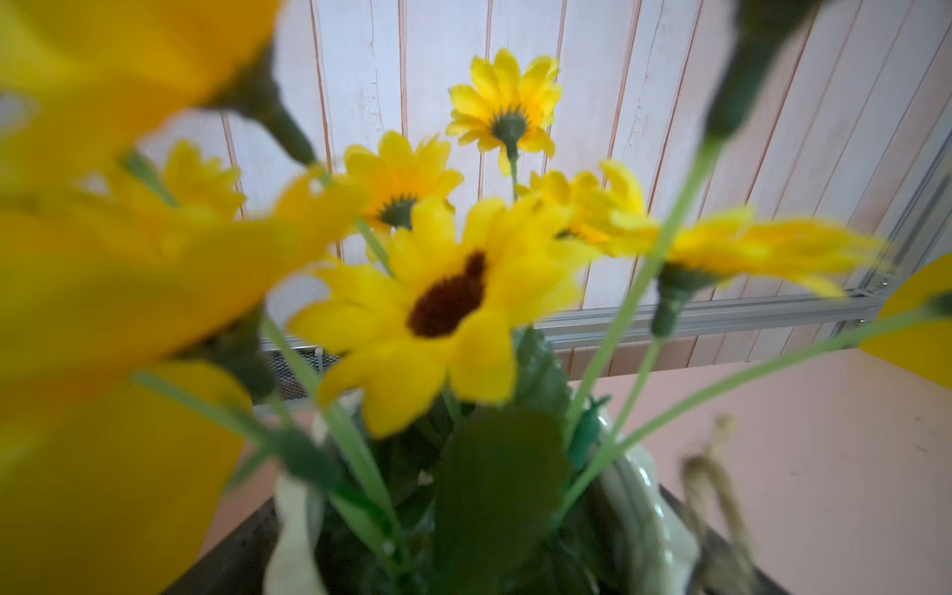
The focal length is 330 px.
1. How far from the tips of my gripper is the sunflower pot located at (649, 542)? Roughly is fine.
2 in
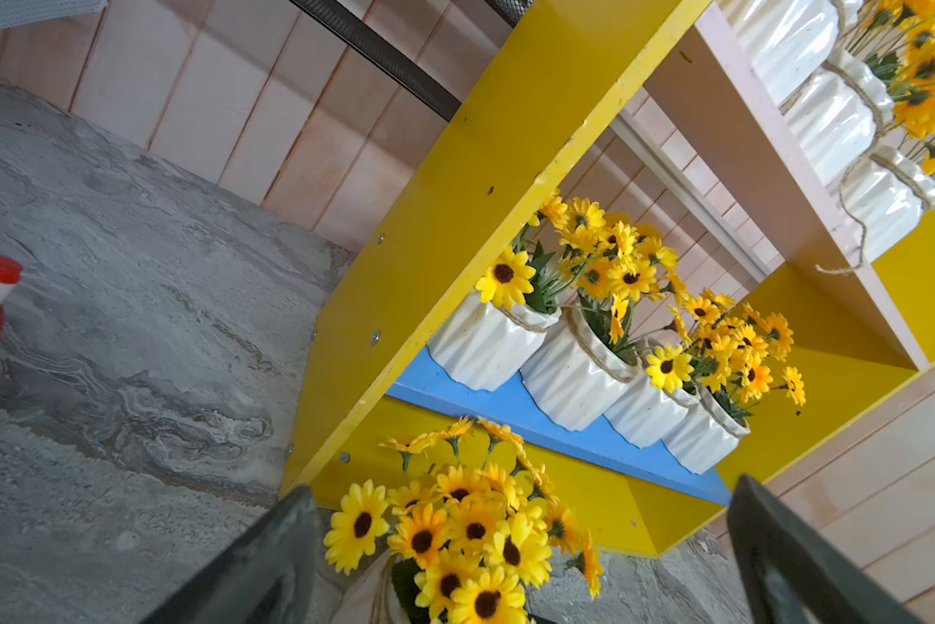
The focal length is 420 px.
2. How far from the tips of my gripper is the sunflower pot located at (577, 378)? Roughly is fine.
10 in
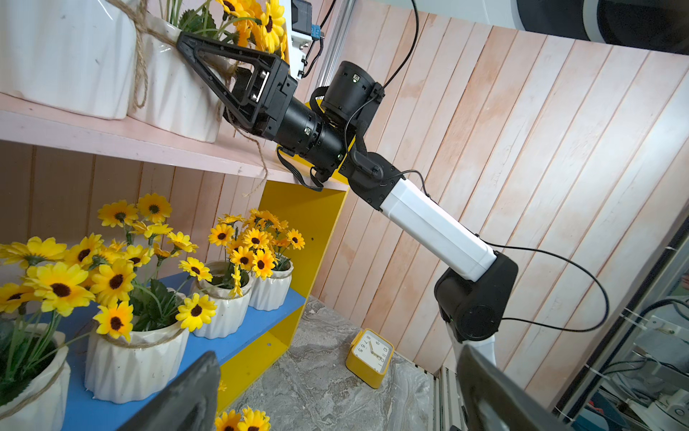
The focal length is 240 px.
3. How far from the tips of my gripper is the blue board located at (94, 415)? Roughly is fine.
12 in
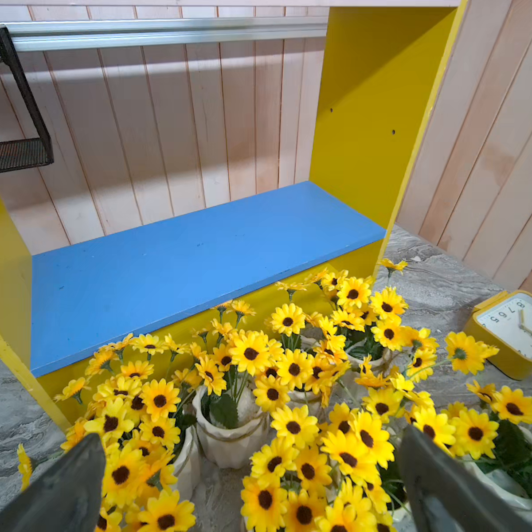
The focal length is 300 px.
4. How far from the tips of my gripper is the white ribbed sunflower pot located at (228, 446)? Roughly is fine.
10 in
